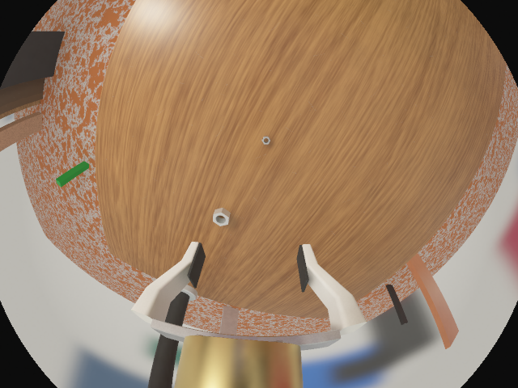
<question>How far must the end effector move forward until its tips are level with the nut at (x=221, y=220) (mm)? Spell it out.</question>
<answer>One hundred thirty-six millimetres</answer>
<question>What lateral correction lines the TCP up with the nut at (x=221, y=220) (mm)? Spell it out.</question>
<answer>Fifty-nine millimetres to the left</answer>
<question>Is the spot at pixel (x=329, y=191) to the gripper's left or to its right?</question>
<answer>Right</answer>
<question>How far away does the spot at pixel (x=201, y=138) sit from the point where this was shot (mm)? Spell it out.</question>
<answer>Two hundred twenty millimetres</answer>
